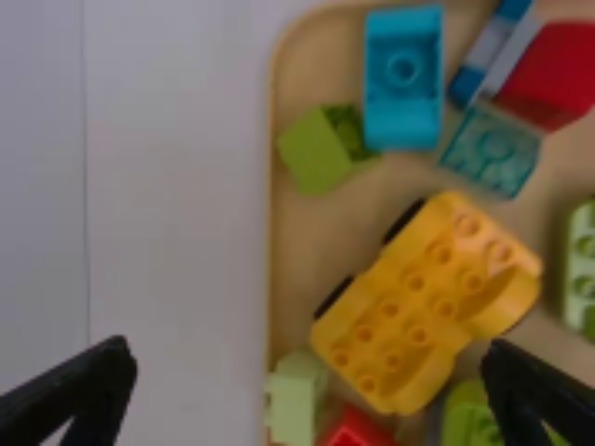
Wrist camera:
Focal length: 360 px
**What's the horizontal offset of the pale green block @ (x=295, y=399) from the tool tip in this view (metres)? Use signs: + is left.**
0.005

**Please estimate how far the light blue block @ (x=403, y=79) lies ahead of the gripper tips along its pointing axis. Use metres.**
0.104

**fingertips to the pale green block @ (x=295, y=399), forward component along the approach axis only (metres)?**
0.046

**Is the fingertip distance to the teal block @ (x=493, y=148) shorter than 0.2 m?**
yes

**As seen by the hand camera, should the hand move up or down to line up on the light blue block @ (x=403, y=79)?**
up

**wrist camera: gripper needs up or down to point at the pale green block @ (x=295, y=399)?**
down

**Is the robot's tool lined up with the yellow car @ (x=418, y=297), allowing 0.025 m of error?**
no

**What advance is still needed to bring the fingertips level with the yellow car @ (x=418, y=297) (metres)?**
0.060

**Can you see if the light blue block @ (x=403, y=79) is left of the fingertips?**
no

